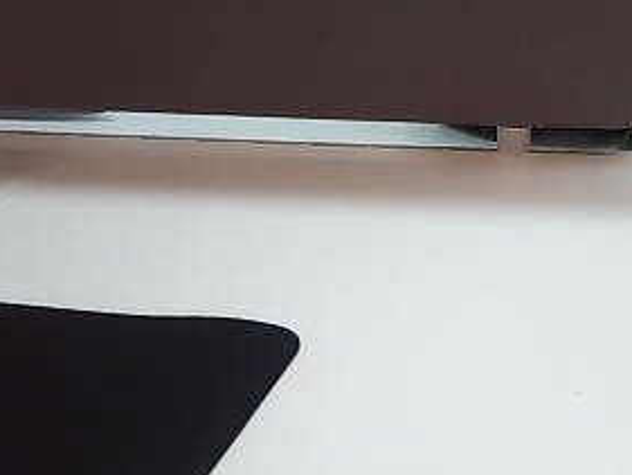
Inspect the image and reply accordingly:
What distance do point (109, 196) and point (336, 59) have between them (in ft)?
0.57

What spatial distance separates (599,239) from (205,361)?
0.24 m

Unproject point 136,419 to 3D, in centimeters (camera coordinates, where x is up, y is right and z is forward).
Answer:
(-7.3, -7.2, 42.1)

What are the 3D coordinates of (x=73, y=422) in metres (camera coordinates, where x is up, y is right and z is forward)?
(-0.074, -0.096, 0.423)

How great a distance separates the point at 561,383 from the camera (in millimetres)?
425

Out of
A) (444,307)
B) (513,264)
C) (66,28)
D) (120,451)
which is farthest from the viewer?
(66,28)

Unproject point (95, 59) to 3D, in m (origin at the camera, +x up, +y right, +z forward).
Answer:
(0.120, -0.149, 0.759)

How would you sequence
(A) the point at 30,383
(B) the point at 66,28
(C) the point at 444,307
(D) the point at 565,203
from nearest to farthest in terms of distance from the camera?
(A) the point at 30,383 → (C) the point at 444,307 → (D) the point at 565,203 → (B) the point at 66,28

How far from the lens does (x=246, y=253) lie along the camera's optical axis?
57.7 centimetres

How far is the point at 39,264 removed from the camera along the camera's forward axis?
57.7cm

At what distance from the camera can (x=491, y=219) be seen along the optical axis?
60.1 cm

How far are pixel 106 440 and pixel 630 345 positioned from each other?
0.754ft

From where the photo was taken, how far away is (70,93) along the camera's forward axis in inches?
30.53

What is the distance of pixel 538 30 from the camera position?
667 millimetres

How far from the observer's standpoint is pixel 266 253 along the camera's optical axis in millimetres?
575

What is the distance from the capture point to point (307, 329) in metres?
0.49

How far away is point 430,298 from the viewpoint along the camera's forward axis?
50.9cm

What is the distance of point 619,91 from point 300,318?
0.30 metres

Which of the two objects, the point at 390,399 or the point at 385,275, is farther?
the point at 385,275

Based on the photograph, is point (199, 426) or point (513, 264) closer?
point (199, 426)

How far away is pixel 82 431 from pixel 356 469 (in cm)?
11.1

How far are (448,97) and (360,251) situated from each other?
0.585 feet

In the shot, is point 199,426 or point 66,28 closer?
point 199,426
